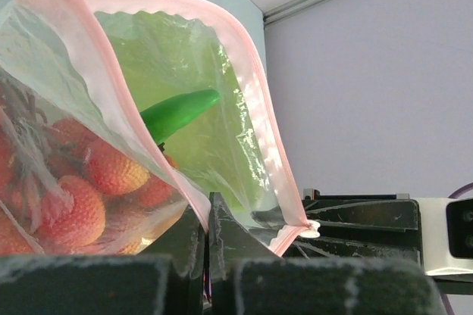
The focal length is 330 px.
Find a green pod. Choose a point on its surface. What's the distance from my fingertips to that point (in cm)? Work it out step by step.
Where the fingertips would meet: pixel (208, 202), depth ~ 14.9 cm
Green pod: pixel (170, 114), depth ~ 18.2 cm
Forward = object depth - fingertip depth = 18.2 - 14.9 = 3.3 cm
Right of the fingertips ~ -2.1 cm
Down from the fingertips ~ -4.5 cm
Total distance = sqrt(forward**2 + right**2 + down**2) = sqrt(3.3**2 + (-2.1)**2 + (-4.5)**2) = 6.0 cm
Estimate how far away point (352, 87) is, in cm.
80.8
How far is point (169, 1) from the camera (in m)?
0.140
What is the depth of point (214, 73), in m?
0.176
